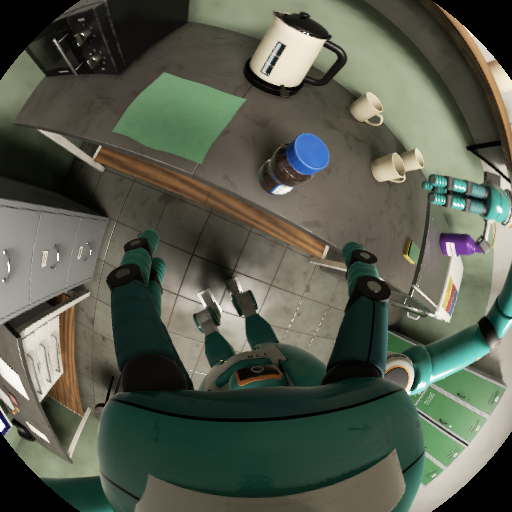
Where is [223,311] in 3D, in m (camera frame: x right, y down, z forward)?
(-0.232, 0.395, 1.280)

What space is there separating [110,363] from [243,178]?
1744 mm

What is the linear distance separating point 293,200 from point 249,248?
2.891 feet

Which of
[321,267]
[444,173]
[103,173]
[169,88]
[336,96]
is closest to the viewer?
[169,88]

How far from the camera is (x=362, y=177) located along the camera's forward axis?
0.474 metres

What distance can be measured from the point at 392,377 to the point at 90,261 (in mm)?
1514

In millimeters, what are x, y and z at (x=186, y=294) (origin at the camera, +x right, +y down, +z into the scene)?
(-474, 262, 1197)

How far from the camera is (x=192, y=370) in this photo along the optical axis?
125.5cm

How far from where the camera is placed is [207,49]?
0.301 m

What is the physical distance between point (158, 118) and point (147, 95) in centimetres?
9.7

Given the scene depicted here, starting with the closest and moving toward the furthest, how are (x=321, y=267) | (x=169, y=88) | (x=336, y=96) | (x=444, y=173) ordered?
1. (x=169, y=88)
2. (x=336, y=96)
3. (x=444, y=173)
4. (x=321, y=267)

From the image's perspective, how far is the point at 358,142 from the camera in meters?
0.462

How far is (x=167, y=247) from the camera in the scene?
1.134m

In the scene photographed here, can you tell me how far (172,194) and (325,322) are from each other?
5.293 ft

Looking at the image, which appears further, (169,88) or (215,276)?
(215,276)

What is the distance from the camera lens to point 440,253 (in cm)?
72.3

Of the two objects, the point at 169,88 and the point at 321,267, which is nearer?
the point at 169,88

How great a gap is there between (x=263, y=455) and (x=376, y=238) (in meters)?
0.630

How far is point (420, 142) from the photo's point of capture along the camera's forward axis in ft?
1.502

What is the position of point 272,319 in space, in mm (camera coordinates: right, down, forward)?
(128, 492, 1390)

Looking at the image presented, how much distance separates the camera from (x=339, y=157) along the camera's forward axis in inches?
17.51

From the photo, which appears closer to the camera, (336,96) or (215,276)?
(336,96)

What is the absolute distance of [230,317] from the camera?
129.7cm
